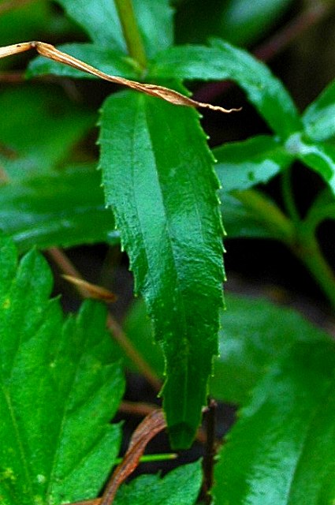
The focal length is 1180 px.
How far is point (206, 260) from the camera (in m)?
0.190
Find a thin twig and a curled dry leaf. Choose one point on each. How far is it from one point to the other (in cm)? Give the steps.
Thin twig: pixel (110, 319), depth: about 24.9 cm
Curled dry leaf: pixel (91, 289), depth: about 21.2 cm
Offset in the image plane: about 0.8 cm
Depth offset = 24.9 - 21.2 = 3.7 cm
Distance = sqrt(offset in the image plane^2 + depth offset^2) = sqrt(0.8^2 + 3.7^2) = 3.8 cm
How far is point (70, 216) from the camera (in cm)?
23.9
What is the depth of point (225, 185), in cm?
21.7
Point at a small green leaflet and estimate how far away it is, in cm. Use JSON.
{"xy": [169, 237], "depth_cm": 19.1}
